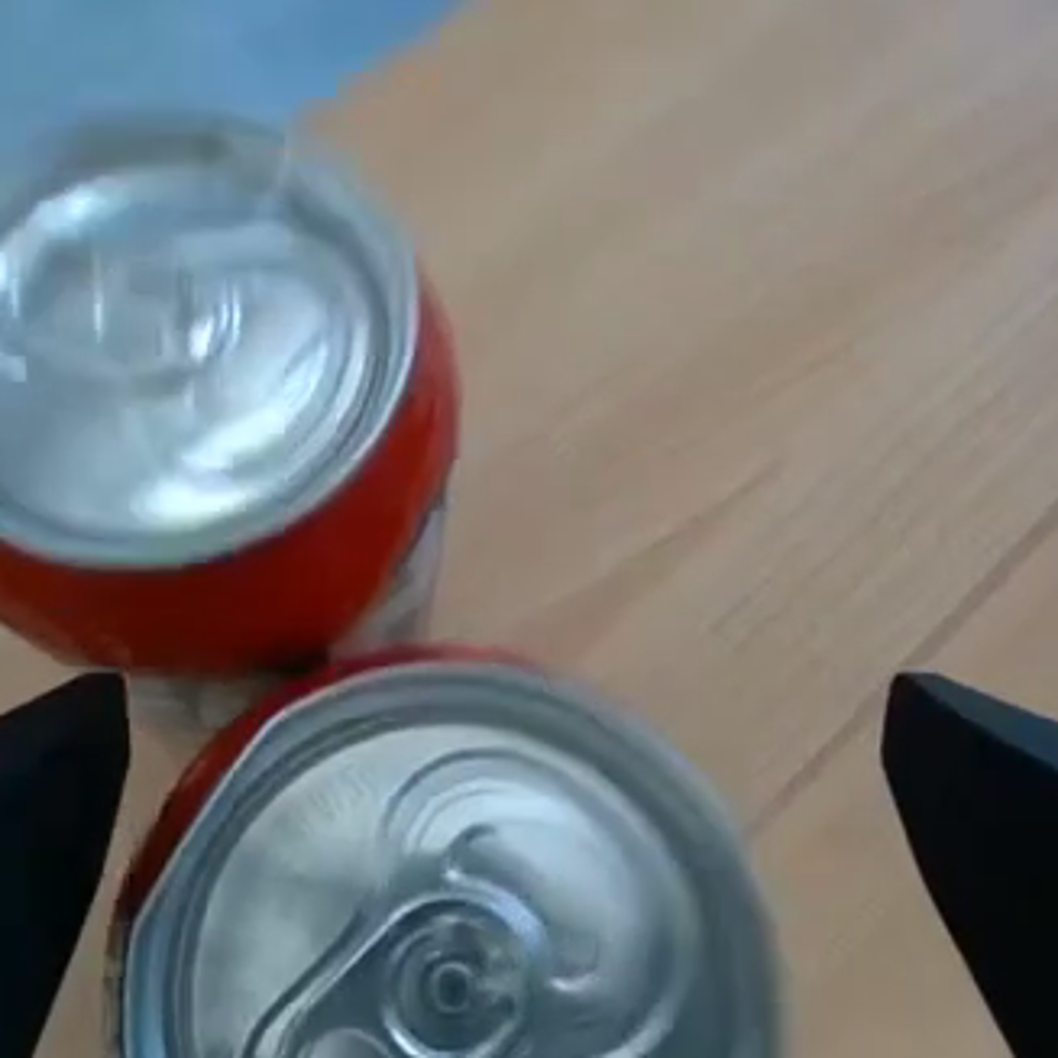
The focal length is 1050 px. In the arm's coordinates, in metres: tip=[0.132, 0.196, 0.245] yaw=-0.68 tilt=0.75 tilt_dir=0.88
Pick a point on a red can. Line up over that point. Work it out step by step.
Red can: at (169, 351)
Spot straight below the gripper: (494, 717)
Error right in the picture ≈ -0.033 m
Error up in the picture ≈ 0.033 m
Picture right, in the arm's axes = (cos(yaw), sin(yaw)) = (cos(-0.68), sin(-0.68)) = (0.778, -0.629)
Picture up, in the arm's axes = (-sin(yaw), cos(yaw)) = (0.629, 0.778)
Move = error right · picture right + error up · picture up = -0.033 · (0.778, -0.629) + 0.033 · (0.629, 0.778) = (-0.005, 0.046) m
Target = tip + move = (0.132, 0.196) + (-0.005, 0.046) = (0.127, 0.242) m
Length of the move = √((-0.005)² + 0.046²) = 0.046 m
Already lined up (within 0.02 m)? 0.046 ≥ 0.02, so no
